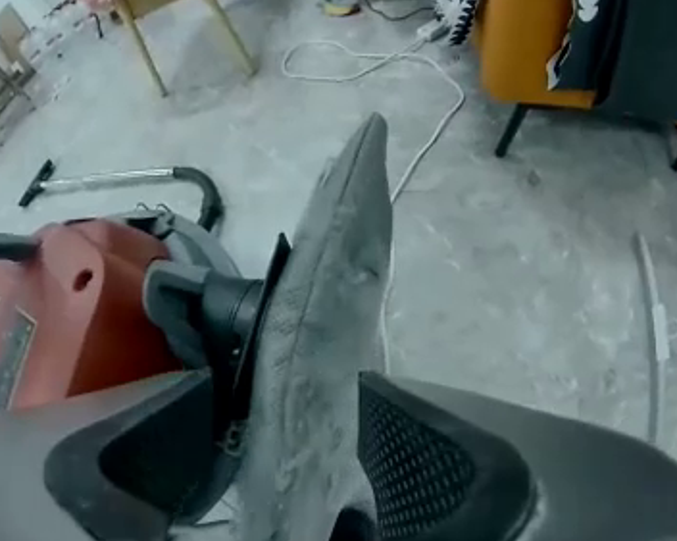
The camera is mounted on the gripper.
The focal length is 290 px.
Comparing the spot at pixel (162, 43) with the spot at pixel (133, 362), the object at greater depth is the spot at pixel (162, 43).
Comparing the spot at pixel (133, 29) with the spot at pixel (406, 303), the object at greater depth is the spot at pixel (133, 29).
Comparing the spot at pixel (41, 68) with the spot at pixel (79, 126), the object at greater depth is the spot at pixel (41, 68).
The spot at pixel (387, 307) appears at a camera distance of 535 mm.
